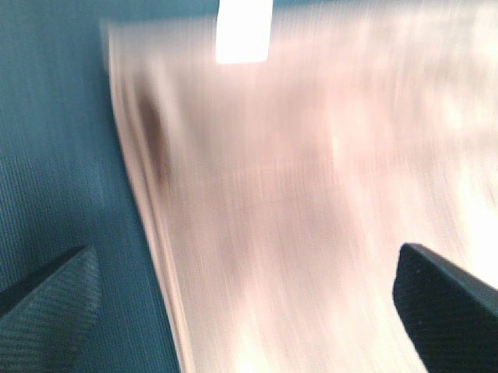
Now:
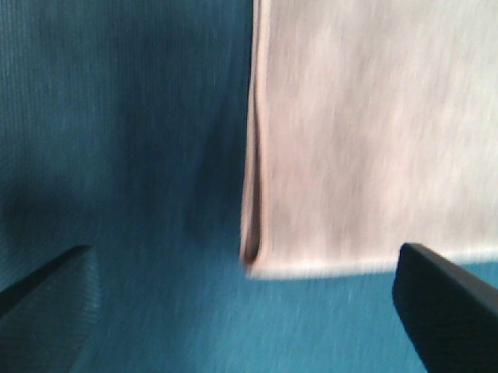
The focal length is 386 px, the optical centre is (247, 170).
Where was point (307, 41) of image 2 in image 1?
[222, 337]
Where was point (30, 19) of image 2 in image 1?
out of view
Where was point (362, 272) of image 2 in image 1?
out of view
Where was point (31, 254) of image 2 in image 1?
out of view
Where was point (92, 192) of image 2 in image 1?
out of view
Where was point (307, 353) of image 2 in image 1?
out of view
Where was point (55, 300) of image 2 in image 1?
on the gripper
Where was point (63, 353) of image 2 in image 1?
on the gripper
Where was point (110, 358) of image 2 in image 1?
out of view
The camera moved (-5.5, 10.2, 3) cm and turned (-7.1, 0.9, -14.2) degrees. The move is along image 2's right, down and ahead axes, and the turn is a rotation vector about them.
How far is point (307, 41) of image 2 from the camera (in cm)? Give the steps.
Same point in image 1: (222, 337)
Lens distortion: small
Without the rotation = (222, 337) rotated by (7.1, -0.9, 14.2) degrees = (184, 272)
Shift in y = 272 − 41 = 231 px
Pixels from centre = 272 − 170 = 102 px
Depth = (focal length × move down − pixels from centre × move ahead) / shift = (386 × 10.2 − 102 × 3) / 231 = (3937.2 − 306) / 231 = 3631.2 / 231 = 15.7 cm
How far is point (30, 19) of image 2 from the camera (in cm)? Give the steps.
Same point in image 1: out of view, so can't triangulate
Depth by eye ≈ 12.9 cm
